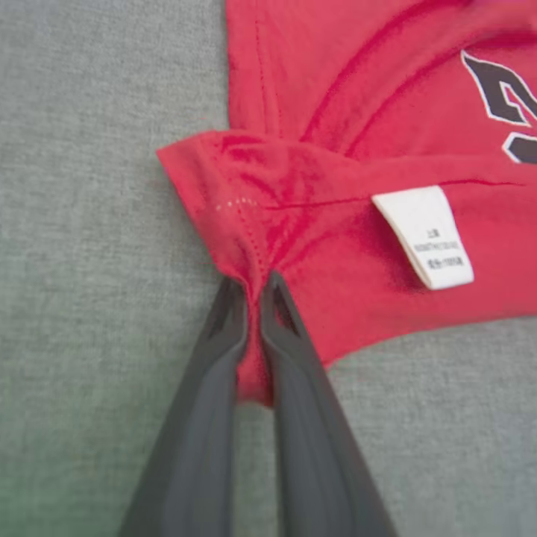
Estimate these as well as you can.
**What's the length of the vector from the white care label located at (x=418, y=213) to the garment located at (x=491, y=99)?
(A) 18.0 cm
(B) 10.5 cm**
B

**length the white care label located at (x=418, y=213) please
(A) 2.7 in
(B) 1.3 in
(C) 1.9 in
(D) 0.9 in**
B

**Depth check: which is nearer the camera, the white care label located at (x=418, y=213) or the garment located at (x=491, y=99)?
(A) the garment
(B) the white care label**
B

